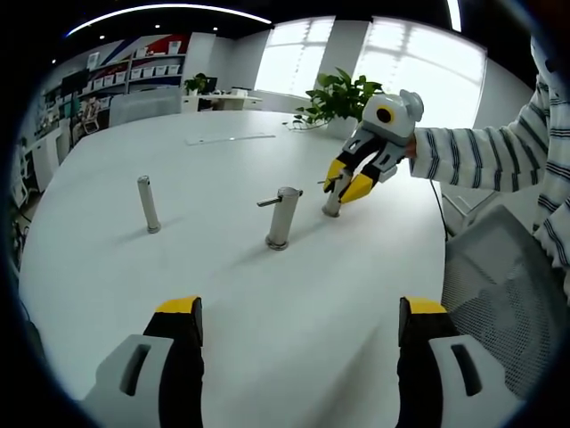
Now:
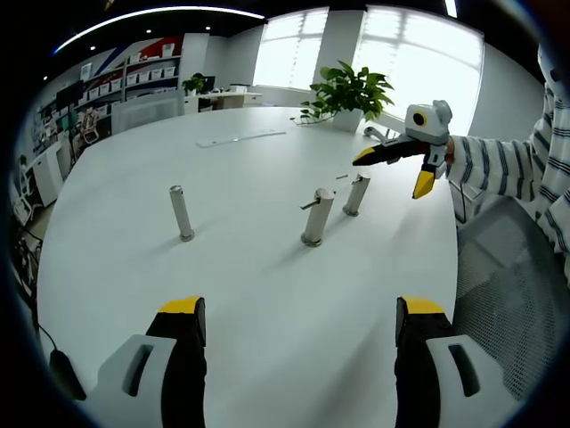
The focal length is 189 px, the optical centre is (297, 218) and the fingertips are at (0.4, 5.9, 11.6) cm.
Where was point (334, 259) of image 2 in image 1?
[301, 263]
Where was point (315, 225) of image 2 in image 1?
[279, 226]
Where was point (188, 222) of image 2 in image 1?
[155, 213]
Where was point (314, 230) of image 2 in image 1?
[279, 232]
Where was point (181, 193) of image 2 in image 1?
[148, 183]
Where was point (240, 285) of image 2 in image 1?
[195, 282]
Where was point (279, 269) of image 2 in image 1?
[240, 269]
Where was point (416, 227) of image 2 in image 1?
[401, 234]
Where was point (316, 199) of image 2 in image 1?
[278, 197]
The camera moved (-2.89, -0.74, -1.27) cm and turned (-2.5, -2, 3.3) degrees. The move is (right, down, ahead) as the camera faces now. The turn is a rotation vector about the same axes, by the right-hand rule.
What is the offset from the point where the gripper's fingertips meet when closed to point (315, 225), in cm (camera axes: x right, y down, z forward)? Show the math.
In image 1: (279, 226)
Lens distortion: small
Corrected for the turn = (279, 226) rotated by (2.5, 2, -3.3) degrees = (286, 219)
Shift in x = 286 − 315 = -29 px
Pixels from centre = 286 − 297 = -11 px
Depth = (focal length × move right − pixels from centre × move ahead) ÷ shift = (189 × (-2.89) − (-11) × (-1.27)) ÷ (-29) = (-546.21 − 13.97) ÷ (-29) = -560.18 ÷ (-29) = 19.3 cm
Right of the camera = (x − centre x) × depth ÷ focal length = (315 − 297) × 19.3 ÷ 189 = 1.8 cm
Down from the camera = (y − centre y) × depth ÷ focal length = (225 − 218) × 19.3 ÷ 189 = 0.7 cm
From the fingertips = (right, down, depth) − fingertips = (1.8, 0.7, 19.3) − (0.4, 5.9, 11.6) = (1.4, -5.2, 7.7) cm
Between the fingers? no
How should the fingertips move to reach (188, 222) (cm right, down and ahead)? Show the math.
In image 1: (155, 213)
Lens distortion: too large to triangulate
Estimated depth ≈ 17.9 cm
Right of the camera ≈ -11.7 cm
Down from the camera ≈ 0.4 cm
From the fingertips = (right, down, depth) − fingertips = (-11.7, 0.4, 17.9) − (0.4, 5.9, 11.6) = (-12.1, -5.5, 6.3) cm
Between the fingers? no
